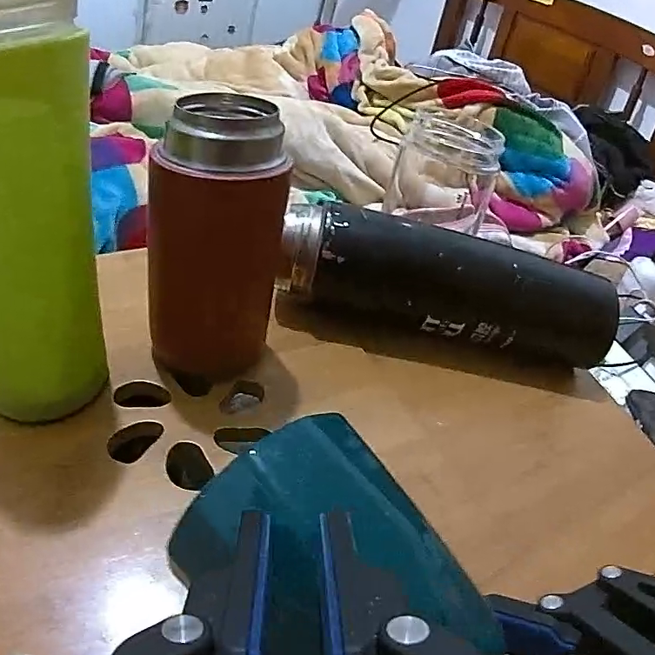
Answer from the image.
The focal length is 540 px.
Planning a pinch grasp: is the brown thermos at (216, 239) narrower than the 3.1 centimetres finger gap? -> No.
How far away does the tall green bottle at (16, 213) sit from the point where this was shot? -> Around 15 centimetres.
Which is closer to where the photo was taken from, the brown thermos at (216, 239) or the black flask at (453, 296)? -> The brown thermos sits closer.
